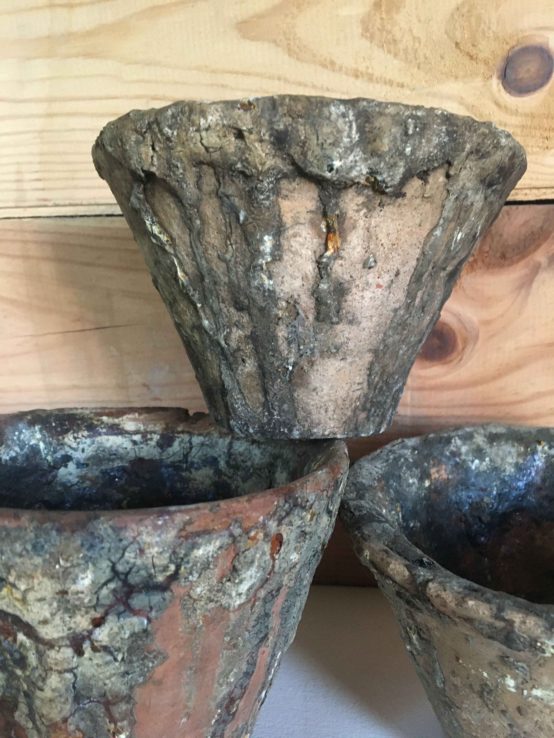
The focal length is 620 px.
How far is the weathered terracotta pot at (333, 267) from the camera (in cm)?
22.2
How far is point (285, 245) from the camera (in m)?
0.175
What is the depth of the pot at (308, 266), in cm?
22.2
